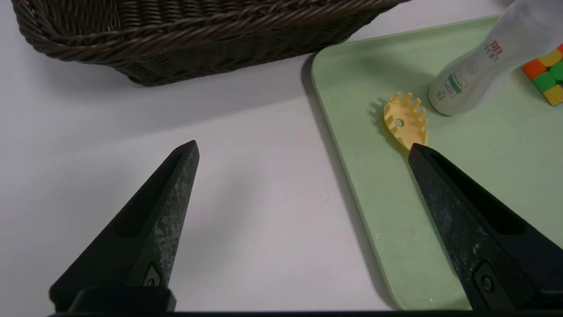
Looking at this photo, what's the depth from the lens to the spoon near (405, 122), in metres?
approximately 0.280 m
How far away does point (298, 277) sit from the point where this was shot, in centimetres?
approximately 23.4 cm
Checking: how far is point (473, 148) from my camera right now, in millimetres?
approximately 283 mm
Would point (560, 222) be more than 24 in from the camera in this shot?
no
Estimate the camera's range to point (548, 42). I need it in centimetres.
approximately 18.8 cm
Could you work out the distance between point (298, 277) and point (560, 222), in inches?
approximately 10.0 in
